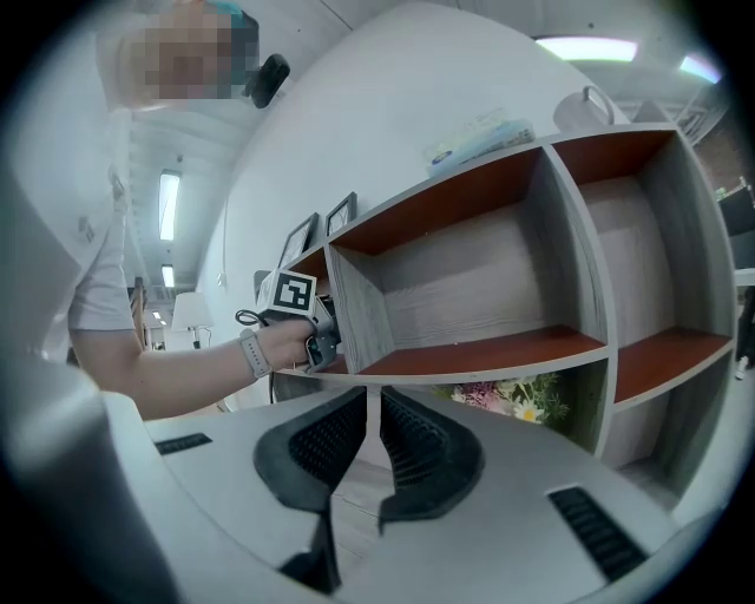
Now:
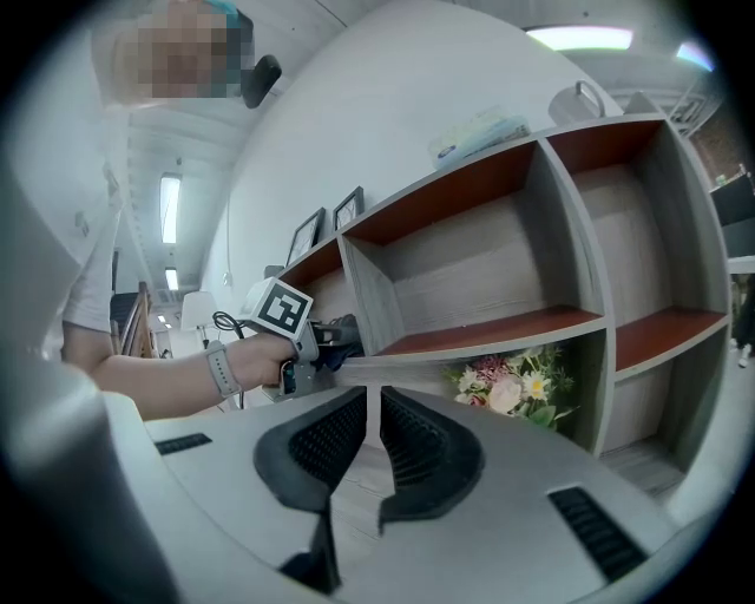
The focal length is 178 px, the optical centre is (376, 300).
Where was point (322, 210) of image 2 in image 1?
[315, 215]
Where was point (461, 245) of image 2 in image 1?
[456, 258]
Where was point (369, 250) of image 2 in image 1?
[359, 260]
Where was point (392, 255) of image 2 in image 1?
[383, 265]
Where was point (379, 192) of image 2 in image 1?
[371, 199]
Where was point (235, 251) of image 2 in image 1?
[230, 252]
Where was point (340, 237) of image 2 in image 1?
[327, 246]
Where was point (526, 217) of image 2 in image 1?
[526, 230]
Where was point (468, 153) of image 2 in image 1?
[466, 159]
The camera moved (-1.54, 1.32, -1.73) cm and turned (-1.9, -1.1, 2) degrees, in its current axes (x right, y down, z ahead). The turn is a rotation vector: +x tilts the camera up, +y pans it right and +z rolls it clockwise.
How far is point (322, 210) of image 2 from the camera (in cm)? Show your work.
Match in image 1: (315, 215)
Lens distortion: too large to triangulate
Depth by eye: about 49.7 cm
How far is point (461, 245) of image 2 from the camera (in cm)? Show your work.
Match in image 1: (456, 258)
Lens distortion: small
Corrected for the turn = (456, 258) rotated by (1.9, 1.1, -2) degrees = (459, 248)
Shift in y = 248 - 245 = 3 px, too small to triangulate
Depth by eye: about 30.2 cm
